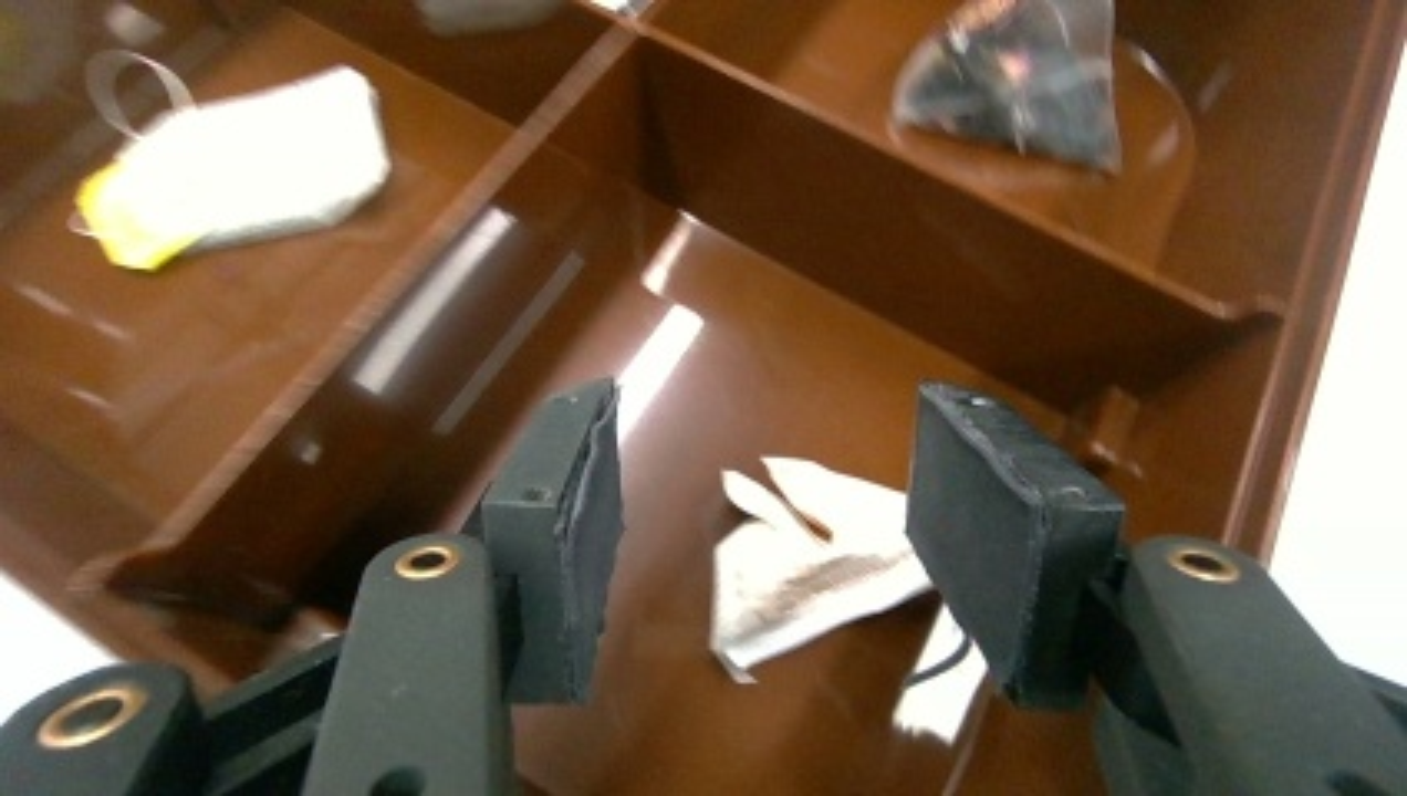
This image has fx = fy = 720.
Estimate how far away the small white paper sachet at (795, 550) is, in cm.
14.3
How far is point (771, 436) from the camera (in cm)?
15.9
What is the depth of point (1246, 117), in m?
0.172
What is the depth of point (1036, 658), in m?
0.071
